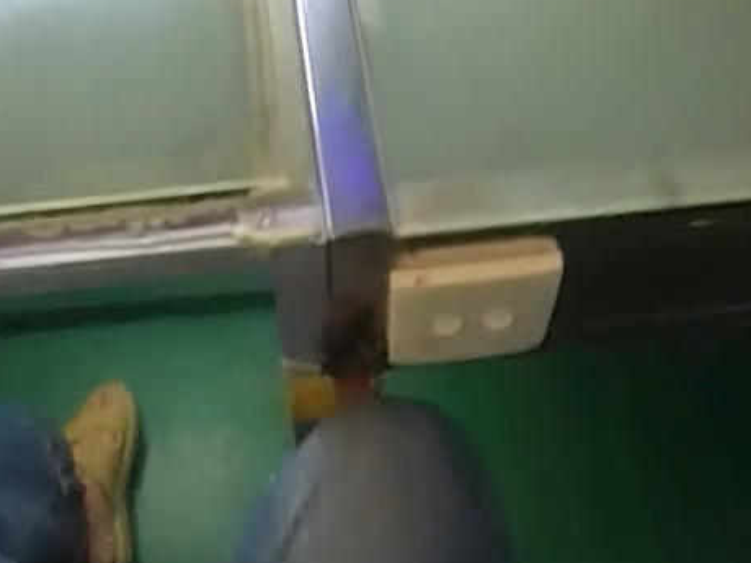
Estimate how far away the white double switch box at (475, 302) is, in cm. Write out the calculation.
Edge pixels: (389, 301), (557, 301)
True size ≈ 9.0 cm
Size in pixels = 557 - 389 = 168 px
Focal length ≈ 1000 px
Depth = focal length × true size / size in pixels = 1000 × 9.0 / 168 = 53.6 cm
